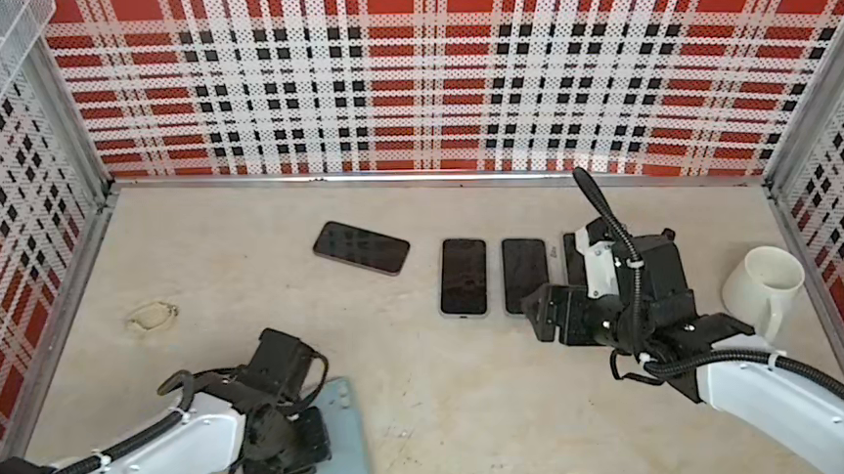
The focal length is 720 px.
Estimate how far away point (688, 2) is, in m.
1.026
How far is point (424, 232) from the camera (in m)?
1.162
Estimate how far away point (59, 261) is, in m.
1.163
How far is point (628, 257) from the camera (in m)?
0.707
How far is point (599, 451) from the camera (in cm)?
93.8
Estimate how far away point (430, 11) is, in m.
1.039
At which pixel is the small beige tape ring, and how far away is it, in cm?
(155, 315), 105.6 cm
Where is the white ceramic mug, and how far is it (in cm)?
(761, 290), 99.1 cm
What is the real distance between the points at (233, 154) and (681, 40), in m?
0.754
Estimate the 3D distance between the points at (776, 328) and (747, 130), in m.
0.380
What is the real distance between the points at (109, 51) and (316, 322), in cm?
51.3
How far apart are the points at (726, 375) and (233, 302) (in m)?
0.727
